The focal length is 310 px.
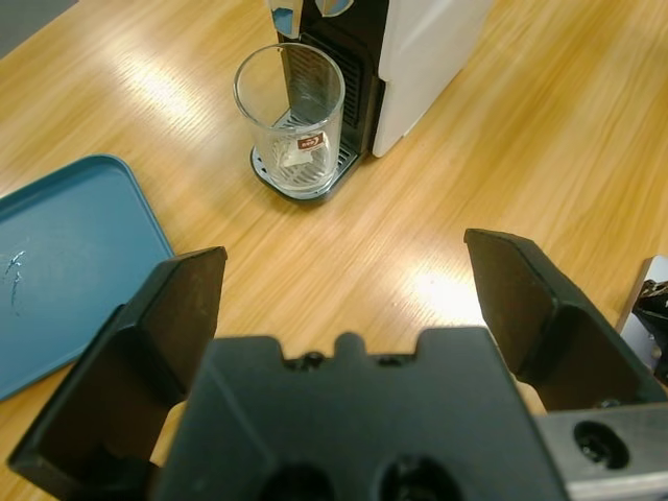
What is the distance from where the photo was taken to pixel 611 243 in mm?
304

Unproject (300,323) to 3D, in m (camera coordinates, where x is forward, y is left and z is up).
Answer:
(0.268, 0.035, -0.045)

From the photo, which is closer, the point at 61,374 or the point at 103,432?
the point at 103,432

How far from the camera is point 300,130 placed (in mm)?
197

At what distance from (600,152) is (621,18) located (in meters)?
0.247

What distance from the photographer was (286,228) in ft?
0.954

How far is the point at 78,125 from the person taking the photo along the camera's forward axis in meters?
0.310

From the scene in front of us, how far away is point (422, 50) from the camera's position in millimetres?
216

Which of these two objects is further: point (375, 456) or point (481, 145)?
point (481, 145)

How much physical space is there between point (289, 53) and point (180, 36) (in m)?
0.226

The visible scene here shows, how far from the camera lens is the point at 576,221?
1.013ft

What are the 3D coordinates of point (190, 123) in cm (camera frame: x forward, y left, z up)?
(31.6, 15.4, 15.0)

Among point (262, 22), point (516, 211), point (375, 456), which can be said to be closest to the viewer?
point (375, 456)

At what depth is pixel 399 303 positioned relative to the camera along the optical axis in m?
0.277

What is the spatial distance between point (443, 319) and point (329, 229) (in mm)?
133

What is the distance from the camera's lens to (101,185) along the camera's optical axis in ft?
0.956

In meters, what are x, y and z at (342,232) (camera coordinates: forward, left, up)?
(0.293, -0.002, 0.036)

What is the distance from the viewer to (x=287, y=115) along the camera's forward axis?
0.954 feet

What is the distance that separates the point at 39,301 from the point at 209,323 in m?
0.265

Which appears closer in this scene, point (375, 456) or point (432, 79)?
point (375, 456)

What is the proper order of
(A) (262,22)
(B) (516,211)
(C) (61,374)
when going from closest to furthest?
(C) (61,374) < (B) (516,211) < (A) (262,22)

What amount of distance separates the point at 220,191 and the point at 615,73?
0.486 meters
